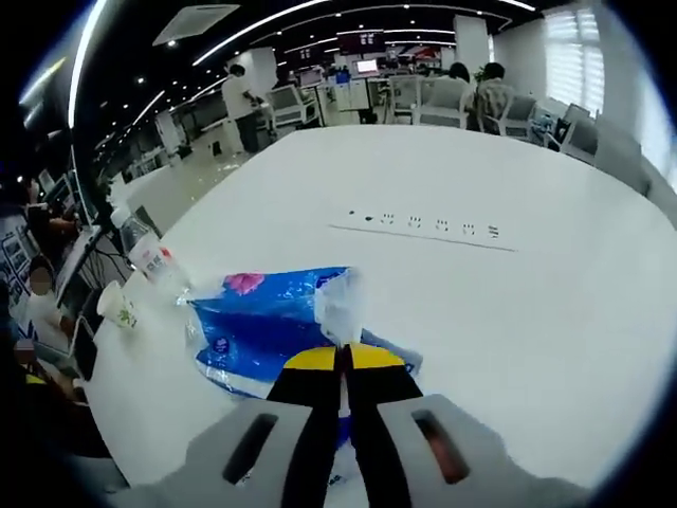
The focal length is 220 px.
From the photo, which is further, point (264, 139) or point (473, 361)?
point (264, 139)

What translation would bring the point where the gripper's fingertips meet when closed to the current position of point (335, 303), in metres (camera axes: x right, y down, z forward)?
(-0.015, -0.028, -0.011)

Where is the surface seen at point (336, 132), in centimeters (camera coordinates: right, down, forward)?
(-1.9, -43.5, 74.2)

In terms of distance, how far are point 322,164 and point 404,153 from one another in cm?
21.1

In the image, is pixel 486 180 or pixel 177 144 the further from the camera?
pixel 177 144

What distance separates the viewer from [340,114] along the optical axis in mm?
3839

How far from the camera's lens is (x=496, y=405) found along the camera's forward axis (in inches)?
5.12

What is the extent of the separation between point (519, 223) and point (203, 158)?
547.7 cm

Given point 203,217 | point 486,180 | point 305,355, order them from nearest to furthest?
point 305,355 < point 486,180 < point 203,217

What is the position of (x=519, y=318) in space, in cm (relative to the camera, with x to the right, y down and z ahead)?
(19.8, 7.4, 18.3)

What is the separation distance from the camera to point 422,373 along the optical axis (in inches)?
6.91

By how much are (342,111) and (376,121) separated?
1.508m

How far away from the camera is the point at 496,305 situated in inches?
7.99

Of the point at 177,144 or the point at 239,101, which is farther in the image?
the point at 177,144

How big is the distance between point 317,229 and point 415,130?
57.0 cm

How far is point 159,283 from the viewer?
241mm

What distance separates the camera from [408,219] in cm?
32.9

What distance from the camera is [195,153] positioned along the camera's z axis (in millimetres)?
4118

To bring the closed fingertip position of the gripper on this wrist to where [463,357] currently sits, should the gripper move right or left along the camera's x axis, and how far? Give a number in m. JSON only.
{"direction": "right", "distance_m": 0.106}

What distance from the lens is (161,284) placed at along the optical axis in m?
0.244

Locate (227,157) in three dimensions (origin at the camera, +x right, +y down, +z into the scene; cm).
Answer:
(-223.7, -184.8, 370.9)

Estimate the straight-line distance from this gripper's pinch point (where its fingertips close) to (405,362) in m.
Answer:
0.066

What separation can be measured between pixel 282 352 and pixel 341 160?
1.651 ft

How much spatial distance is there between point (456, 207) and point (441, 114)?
6.145 feet

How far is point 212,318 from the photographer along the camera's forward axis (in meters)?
0.151

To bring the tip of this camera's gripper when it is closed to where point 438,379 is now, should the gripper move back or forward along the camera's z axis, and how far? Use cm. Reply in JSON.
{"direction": "forward", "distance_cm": 4.0}

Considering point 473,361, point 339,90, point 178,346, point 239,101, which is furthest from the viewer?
point 339,90
